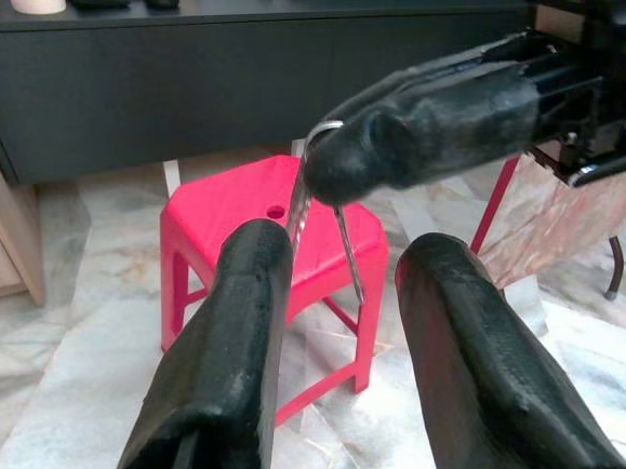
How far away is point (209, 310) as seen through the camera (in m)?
0.072

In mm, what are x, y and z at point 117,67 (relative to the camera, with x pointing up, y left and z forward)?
(323, 380, 848)

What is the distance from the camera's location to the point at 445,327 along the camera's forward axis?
73mm

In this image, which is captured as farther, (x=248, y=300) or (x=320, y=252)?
(x=320, y=252)

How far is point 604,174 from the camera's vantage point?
13.7 centimetres

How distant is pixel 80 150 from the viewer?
35.85 inches

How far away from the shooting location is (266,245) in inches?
3.84

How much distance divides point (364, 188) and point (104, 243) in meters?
1.093

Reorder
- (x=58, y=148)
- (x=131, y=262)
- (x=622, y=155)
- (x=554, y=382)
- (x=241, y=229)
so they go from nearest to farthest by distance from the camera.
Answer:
(x=554, y=382), (x=241, y=229), (x=622, y=155), (x=58, y=148), (x=131, y=262)

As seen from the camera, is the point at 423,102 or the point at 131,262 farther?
the point at 131,262

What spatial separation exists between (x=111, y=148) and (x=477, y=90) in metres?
0.959

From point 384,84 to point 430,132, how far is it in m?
0.028

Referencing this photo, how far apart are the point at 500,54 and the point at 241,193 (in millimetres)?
551

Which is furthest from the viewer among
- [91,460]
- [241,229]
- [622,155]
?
[91,460]

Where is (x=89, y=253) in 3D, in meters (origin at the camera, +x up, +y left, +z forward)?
(-0.047, 0.541, 1.054)

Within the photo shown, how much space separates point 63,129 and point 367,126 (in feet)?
3.044

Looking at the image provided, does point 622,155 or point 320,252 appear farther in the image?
point 320,252

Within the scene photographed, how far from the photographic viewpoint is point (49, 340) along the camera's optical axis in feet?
2.906

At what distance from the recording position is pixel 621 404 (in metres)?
0.960

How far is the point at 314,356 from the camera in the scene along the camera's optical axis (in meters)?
0.948

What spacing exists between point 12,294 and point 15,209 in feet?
0.585

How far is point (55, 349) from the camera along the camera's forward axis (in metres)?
0.875

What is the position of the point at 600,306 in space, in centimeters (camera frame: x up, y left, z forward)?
(-19.2, -76.6, 117.3)
